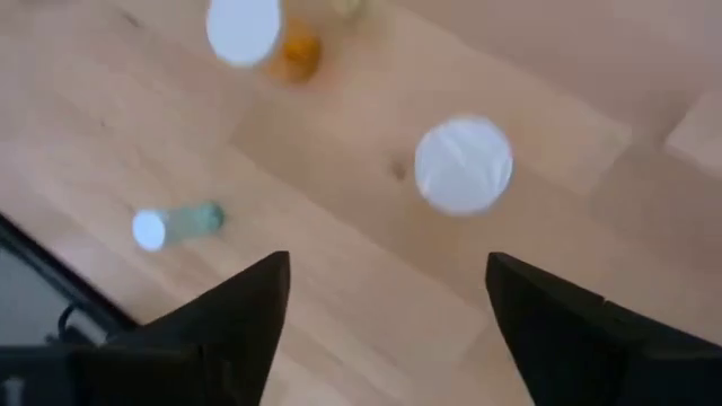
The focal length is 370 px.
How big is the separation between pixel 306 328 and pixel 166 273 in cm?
13.3

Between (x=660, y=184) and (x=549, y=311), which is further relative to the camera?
(x=660, y=184)

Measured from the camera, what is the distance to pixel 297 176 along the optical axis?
266mm

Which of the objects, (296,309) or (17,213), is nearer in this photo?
(296,309)

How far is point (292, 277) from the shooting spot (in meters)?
0.276

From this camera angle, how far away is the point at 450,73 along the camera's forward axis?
0.230m

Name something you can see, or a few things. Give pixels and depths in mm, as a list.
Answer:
- white-capped bottle [463,166]: 169 mm
- small greenish bottle [178,223]: 242 mm
- orange bottle [265,36]: 189 mm

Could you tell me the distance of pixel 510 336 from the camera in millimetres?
93

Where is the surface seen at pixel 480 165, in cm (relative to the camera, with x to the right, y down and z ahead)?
(5.6, -1.7, 16.7)

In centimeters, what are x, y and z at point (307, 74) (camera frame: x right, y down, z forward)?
(-3.5, -8.8, 25.2)

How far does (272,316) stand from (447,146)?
117mm

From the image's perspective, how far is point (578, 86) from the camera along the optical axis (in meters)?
0.211

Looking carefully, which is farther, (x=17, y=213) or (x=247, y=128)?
(x=17, y=213)

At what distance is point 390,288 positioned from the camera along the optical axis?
0.838ft

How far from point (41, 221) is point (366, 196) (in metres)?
0.324

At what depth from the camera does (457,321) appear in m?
0.245

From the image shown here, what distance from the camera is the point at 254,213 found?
28.0 centimetres

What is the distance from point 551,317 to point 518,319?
1.3 centimetres
